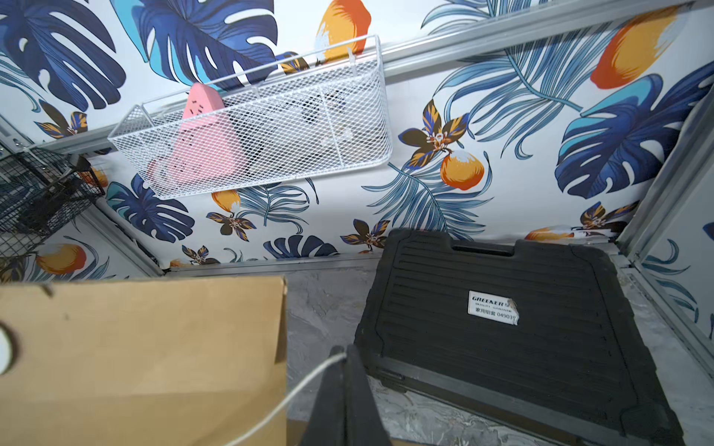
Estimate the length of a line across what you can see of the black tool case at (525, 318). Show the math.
Real size ~ 28.1 cm
Edges: (516, 427), (533, 242)
Size in the image = sqrt((533 - 516)**2 + (427 - 242)**2) = 186 px
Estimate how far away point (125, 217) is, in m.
0.683
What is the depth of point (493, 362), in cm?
34.3
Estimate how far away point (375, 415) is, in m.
0.063
